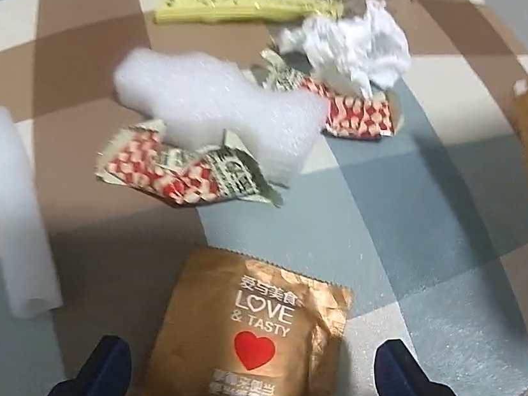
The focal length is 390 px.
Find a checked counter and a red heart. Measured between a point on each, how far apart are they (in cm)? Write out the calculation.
Checked counter: at (410, 206), depth ≈ 16.1 cm
Red heart: at (251, 347), depth ≈ 12.8 cm
Offset in the image plane ≈ 8.6 cm
Depth offset = 16.1 − 12.8 = 3.3 cm
Distance = √(offset in the image plane² + depth offset²) = √(8.6² + 3.3²) = 9.2 cm
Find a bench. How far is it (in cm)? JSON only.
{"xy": [430, 168], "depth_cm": 17.0}
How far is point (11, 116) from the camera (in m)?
0.154
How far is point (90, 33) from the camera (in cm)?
17.7
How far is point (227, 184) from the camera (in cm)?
13.9
